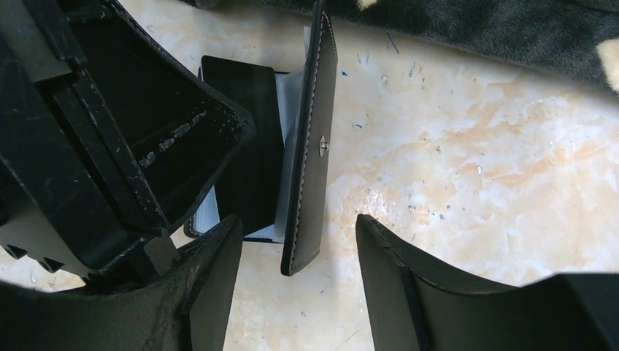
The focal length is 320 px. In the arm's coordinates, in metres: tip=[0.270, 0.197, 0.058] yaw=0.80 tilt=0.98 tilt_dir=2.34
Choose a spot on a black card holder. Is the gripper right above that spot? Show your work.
Black card holder: at (271, 183)
Spot straight below the gripper: (301, 221)
Error right in the picture: about -0.016 m
Error up in the picture: about 0.021 m
Picture right, in the arm's axes = (cos(yaw), sin(yaw)) = (cos(0.80), sin(0.80)) = (0.697, 0.717)
Picture up, in the arm's axes = (-sin(yaw), cos(yaw)) = (-0.717, 0.697)
Move = error right * picture right + error up * picture up = -0.016 * (0.697, 0.717) + 0.021 * (-0.717, 0.697) = (-0.026, 0.003) m
Target = tip + move = (0.270, 0.197) + (-0.026, 0.003) = (0.244, 0.200) m
Distance to move = sqrt((-0.026)^2 + 0.003^2) = 0.026 m
Lined up (within 0.02 m)? 0.026 >= 0.02, so no
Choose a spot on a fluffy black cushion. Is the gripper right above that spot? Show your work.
Fluffy black cushion: at (542, 34)
Spot straight below the gripper: (301, 221)
Error right in the picture: about 0.124 m
Error up in the picture: about 0.096 m
Picture right, in the arm's axes = (cos(yaw), sin(yaw)) = (cos(0.80), sin(0.80)) = (0.697, 0.717)
Picture up, in the arm's axes = (-sin(yaw), cos(yaw)) = (-0.717, 0.697)
Move = error right * picture right + error up * picture up = 0.124 * (0.697, 0.717) + 0.096 * (-0.717, 0.697) = (0.018, 0.156) m
Target = tip + move = (0.270, 0.197) + (0.018, 0.156) = (0.288, 0.353) m
Distance to move = sqrt(0.018^2 + 0.156^2) = 0.157 m
Lined up (within 0.02 m)? 0.157 >= 0.02, so no
